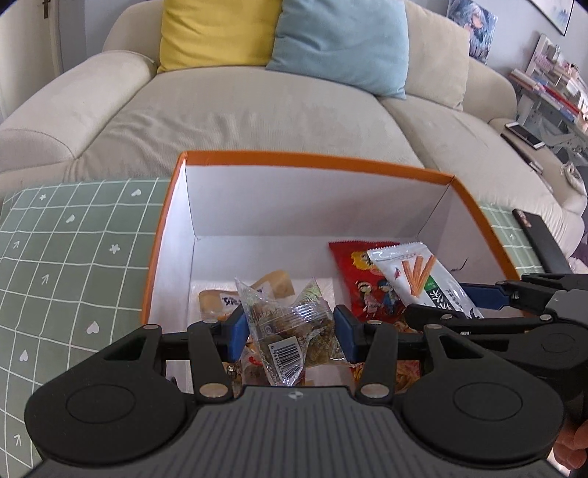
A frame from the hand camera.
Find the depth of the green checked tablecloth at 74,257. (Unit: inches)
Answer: 9.8 inches
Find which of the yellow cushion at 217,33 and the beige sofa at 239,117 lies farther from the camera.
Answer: The yellow cushion
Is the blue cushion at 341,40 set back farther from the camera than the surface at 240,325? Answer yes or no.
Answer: Yes
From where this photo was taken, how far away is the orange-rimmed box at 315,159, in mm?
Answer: 241 millimeters
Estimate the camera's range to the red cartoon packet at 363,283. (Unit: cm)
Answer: 27.1 centimeters
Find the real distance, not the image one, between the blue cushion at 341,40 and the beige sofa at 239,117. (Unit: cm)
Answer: 46.6 centimeters
